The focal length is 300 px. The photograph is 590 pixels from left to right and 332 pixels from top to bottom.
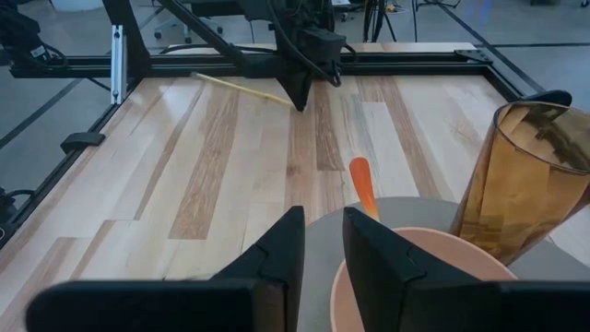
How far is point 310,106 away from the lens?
21.46 inches

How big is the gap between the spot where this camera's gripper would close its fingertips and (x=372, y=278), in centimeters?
3.6

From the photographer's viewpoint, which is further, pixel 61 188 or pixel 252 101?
pixel 252 101

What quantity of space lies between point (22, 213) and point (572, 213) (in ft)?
1.857

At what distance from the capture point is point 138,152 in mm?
457

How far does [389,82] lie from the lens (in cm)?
60.8

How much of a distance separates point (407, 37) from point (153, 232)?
10.604ft

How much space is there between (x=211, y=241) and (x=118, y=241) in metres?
0.108

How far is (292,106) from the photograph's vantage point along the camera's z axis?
54.6 cm

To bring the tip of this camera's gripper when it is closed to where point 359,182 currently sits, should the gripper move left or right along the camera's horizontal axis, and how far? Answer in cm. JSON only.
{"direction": "right", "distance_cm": 4.4}

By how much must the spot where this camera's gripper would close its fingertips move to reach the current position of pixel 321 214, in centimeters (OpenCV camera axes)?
(2.0, 3.7, 25.5)

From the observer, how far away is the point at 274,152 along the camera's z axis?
452 mm

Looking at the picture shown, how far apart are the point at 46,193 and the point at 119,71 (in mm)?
279

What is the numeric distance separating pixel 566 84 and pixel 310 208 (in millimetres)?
2936

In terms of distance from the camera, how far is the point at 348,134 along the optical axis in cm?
48.2

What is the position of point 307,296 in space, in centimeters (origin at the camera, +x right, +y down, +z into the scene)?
(1.1, 12.4, 28.8)

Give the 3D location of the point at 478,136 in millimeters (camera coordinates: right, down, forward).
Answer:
(291, -51, 471)

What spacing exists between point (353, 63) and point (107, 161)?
1.632ft

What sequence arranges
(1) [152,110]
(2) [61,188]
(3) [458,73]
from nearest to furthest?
(2) [61,188], (1) [152,110], (3) [458,73]

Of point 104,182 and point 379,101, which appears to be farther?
point 379,101

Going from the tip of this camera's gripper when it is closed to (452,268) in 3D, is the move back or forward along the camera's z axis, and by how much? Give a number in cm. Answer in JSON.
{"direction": "back", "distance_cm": 4.6}

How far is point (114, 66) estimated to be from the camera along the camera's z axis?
56.7cm

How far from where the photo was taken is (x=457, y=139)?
18.37 inches

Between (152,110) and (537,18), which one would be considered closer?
(152,110)

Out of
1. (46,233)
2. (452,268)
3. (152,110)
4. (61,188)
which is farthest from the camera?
(152,110)

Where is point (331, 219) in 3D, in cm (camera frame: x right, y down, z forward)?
(4.2, 6.1, 35.5)

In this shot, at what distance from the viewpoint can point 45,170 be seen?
43.4 cm
